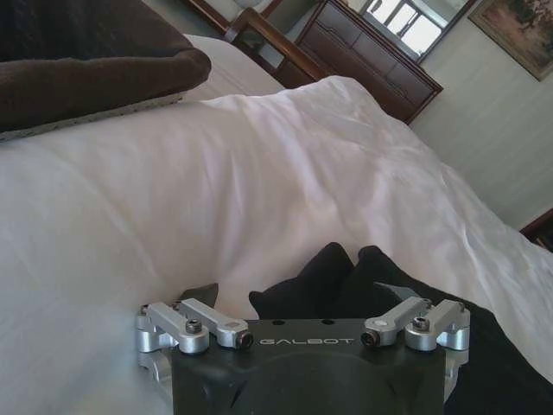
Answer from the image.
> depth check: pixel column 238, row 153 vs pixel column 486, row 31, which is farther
pixel column 486, row 31
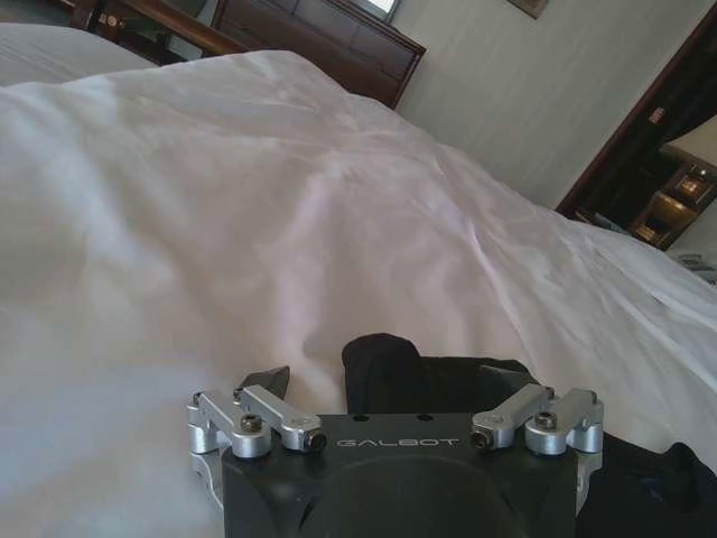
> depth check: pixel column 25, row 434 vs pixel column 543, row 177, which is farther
pixel column 543, row 177
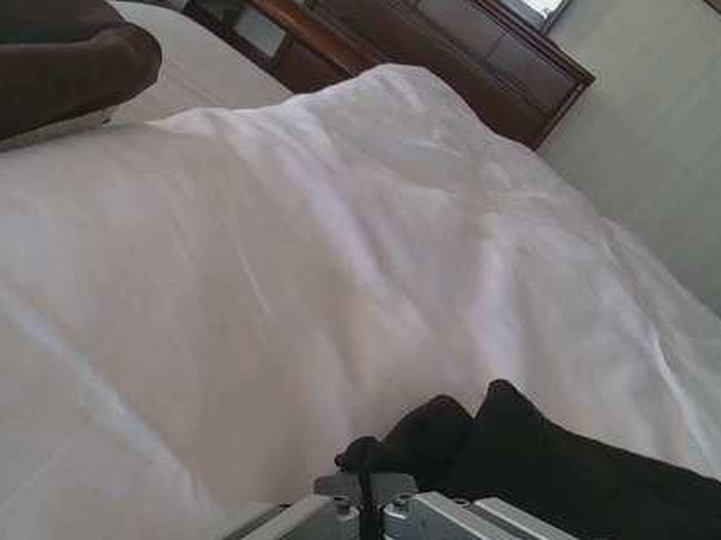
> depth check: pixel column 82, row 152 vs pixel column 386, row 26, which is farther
pixel column 386, row 26
